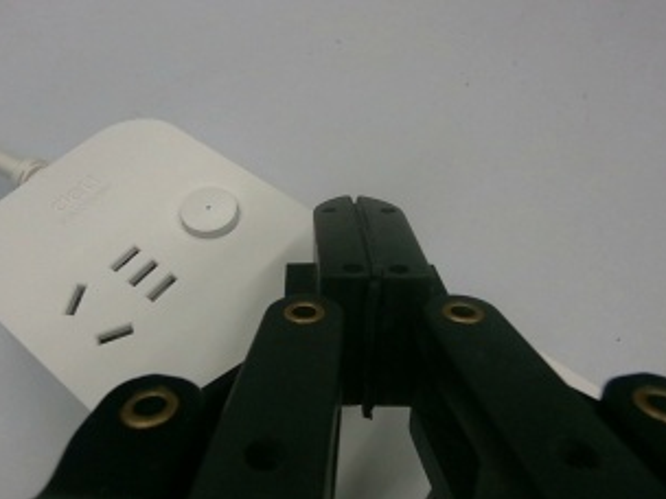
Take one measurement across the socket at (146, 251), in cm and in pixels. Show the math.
True span ≈ 6.6 cm
Edge pixels: (38, 360), (233, 165)
Span in pixels = √((233 − 38)² + (360 − 165)²) = 276 px
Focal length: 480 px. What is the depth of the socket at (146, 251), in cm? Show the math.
Distance from the camera = focal length × true span ÷ span in pixels = 480 × 6.6 ÷ 276 = 11.5 cm
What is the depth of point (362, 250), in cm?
8.8
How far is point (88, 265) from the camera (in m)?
0.11
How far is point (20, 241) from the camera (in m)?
0.12
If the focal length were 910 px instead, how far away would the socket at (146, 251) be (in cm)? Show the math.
Distance from the camera = focal length × true span ÷ span in pixels = 910 × 6.6 ÷ 276 = 21.8 cm
